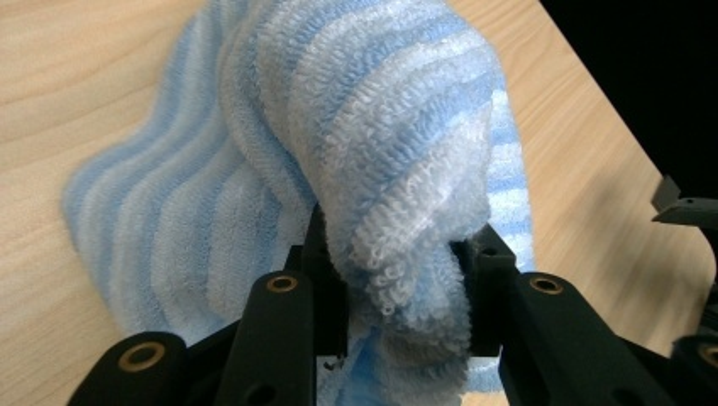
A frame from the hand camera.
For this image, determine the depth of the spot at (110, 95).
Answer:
0.159 meters
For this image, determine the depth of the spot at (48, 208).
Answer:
0.139 meters
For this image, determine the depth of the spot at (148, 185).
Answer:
0.139 meters
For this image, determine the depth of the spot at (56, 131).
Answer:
0.147 meters
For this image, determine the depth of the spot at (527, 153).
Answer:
0.269 meters
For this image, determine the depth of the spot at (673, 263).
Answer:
0.309 meters
